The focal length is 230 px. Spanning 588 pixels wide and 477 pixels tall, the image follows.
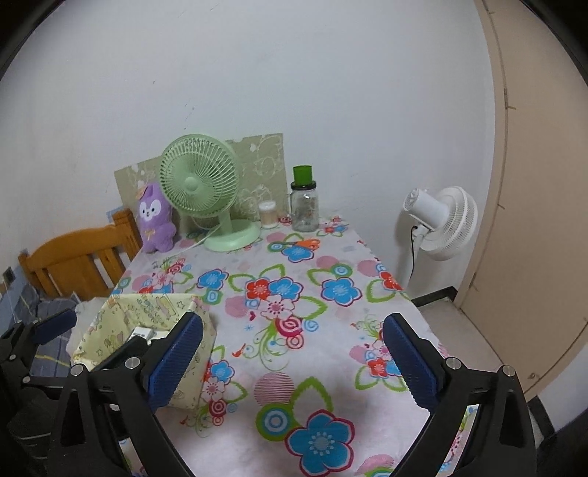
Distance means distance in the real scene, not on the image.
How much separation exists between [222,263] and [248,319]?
21.0 centimetres

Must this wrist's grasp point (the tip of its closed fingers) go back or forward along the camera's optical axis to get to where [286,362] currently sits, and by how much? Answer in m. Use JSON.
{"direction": "forward", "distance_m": 0.182}

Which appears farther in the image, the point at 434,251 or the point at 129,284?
the point at 434,251

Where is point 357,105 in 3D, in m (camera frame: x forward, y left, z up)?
(0.611, -0.213, 0.480)

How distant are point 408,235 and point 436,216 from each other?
0.266 meters

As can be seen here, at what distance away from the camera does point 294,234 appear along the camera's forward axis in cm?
65.1

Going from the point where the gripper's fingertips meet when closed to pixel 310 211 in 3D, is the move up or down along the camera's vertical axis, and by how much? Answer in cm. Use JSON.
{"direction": "up", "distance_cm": 14.9}

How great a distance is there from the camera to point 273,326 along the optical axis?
374 mm

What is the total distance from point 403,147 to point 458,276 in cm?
94.5

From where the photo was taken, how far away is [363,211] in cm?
81.8

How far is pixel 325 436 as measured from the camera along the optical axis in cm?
20.7

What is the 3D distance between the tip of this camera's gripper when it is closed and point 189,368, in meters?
0.213

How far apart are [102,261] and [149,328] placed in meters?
0.609

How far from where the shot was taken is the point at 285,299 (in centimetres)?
42.9

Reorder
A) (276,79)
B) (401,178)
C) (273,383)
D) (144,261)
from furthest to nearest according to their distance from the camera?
(401,178)
(144,261)
(276,79)
(273,383)

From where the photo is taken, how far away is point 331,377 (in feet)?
0.930

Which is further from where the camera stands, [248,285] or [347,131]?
[347,131]

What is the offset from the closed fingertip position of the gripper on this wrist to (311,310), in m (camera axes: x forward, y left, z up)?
(0.270, -0.034, -0.072)

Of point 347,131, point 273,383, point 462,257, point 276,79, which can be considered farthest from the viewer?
point 462,257

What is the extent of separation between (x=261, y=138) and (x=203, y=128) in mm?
185

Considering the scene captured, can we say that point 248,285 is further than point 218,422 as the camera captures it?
Yes

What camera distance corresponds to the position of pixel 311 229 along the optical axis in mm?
652

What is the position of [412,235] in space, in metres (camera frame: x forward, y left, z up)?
(0.731, -0.431, 0.057)

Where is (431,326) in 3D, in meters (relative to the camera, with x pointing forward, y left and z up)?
(1.111, -0.834, -0.446)

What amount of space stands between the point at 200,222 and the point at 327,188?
1.490 ft

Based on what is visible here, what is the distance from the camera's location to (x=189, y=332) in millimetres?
95

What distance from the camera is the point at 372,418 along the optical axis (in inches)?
8.62
